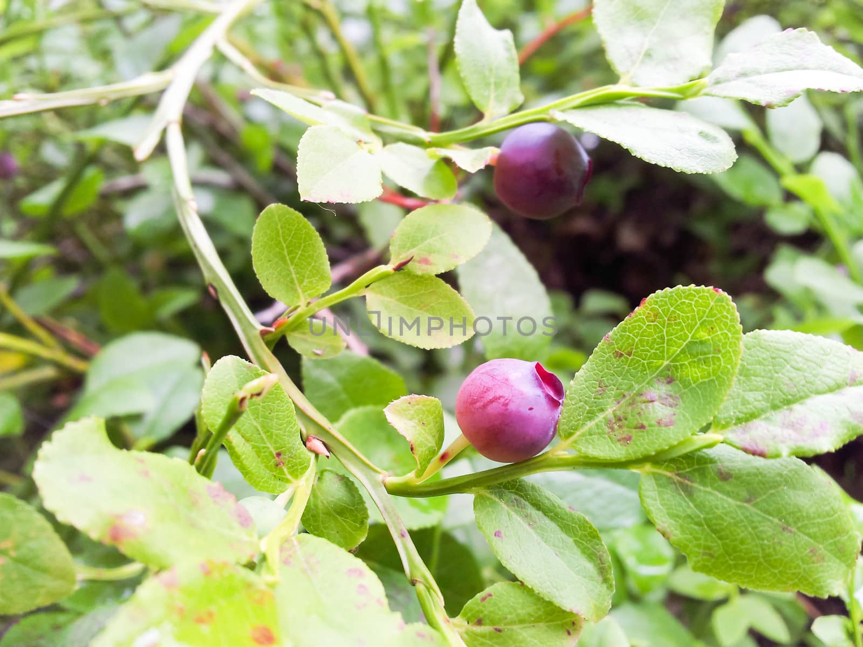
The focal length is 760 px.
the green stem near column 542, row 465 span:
1.1 inches
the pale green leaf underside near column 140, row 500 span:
0.6 inches
